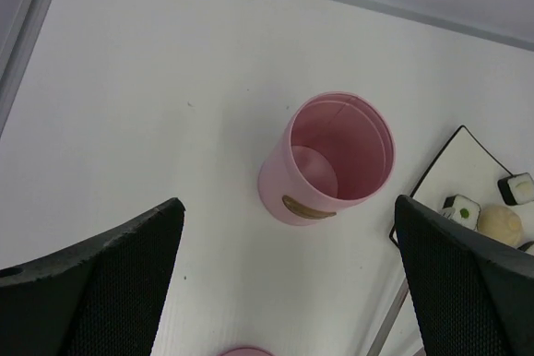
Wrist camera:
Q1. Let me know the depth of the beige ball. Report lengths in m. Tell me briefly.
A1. In camera coordinates, the beige ball has a depth of 0.476 metres.

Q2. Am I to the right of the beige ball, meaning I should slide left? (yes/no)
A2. no

